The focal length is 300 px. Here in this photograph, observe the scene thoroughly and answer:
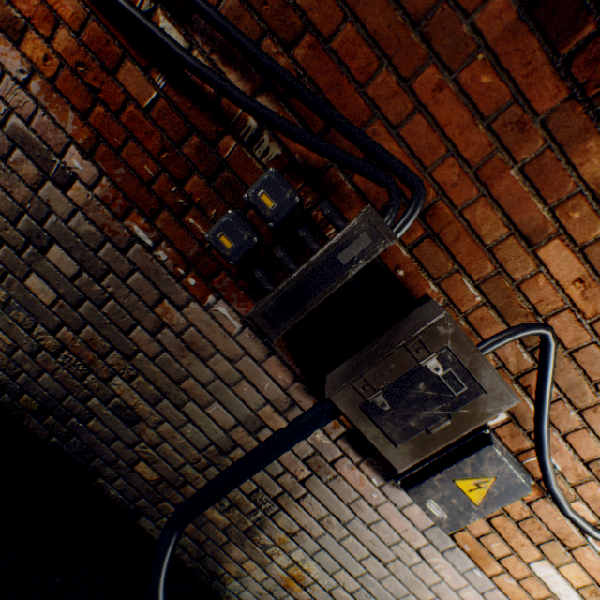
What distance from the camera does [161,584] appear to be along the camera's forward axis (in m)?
1.36

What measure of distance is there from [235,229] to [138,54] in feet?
2.17

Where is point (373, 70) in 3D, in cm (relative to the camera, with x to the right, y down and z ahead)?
(21, -67, 87)

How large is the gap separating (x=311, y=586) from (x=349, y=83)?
7.49 feet

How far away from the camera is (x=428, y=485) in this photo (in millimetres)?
1110

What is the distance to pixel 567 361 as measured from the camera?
104 cm

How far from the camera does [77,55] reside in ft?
3.35

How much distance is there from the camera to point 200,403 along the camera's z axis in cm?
137

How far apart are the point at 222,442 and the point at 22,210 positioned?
4.25 ft

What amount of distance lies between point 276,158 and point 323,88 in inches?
9.8

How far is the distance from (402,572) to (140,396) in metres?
1.55

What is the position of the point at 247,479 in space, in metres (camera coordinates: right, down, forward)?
(-0.24, 0.80, 1.33)

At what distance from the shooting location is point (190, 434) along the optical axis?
1.42 meters

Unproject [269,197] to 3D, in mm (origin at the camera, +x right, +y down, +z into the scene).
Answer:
(-96, -323, 945)

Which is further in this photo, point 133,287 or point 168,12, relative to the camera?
point 133,287

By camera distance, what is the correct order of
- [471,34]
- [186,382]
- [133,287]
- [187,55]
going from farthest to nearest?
[186,382] → [133,287] → [187,55] → [471,34]

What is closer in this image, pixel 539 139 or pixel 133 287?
pixel 539 139

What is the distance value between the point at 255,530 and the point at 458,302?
149cm

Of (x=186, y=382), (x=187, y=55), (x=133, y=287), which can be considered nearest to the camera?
(x=187, y=55)

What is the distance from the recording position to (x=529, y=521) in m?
1.30

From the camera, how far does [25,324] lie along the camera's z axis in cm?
137

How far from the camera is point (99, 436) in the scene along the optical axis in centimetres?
149

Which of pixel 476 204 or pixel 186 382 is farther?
pixel 186 382
